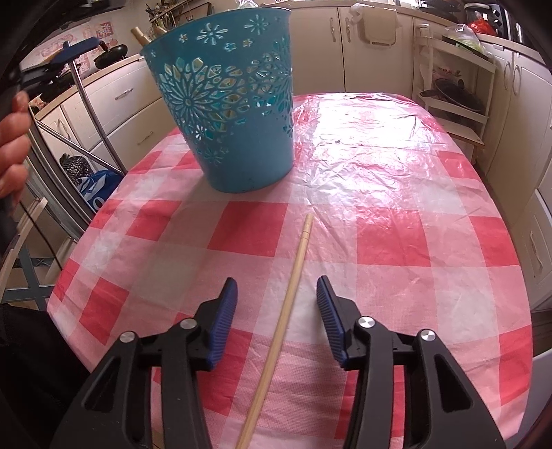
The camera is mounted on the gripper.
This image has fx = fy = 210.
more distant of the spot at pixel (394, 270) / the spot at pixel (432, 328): spot at pixel (394, 270)
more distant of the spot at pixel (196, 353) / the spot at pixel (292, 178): spot at pixel (292, 178)
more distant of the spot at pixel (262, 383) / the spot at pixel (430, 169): spot at pixel (430, 169)
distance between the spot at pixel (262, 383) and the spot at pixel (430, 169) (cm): 24.7
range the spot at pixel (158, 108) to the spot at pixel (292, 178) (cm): 139.7
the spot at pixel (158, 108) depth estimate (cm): 106.0
